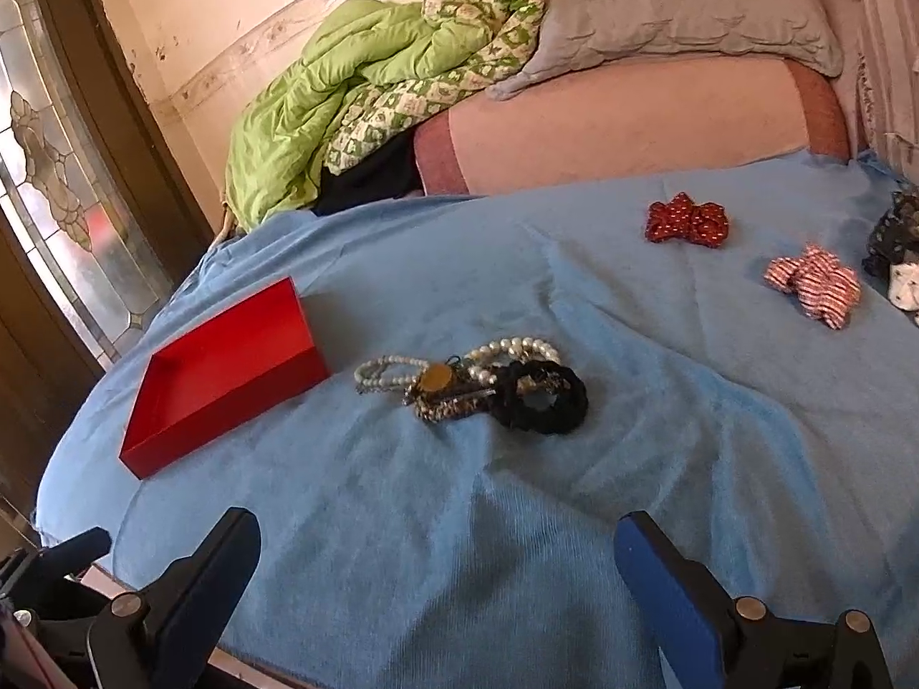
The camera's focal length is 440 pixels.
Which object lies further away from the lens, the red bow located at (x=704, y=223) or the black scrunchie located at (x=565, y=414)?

the red bow

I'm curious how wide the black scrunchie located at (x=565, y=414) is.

61mm

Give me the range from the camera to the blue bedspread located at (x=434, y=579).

211mm

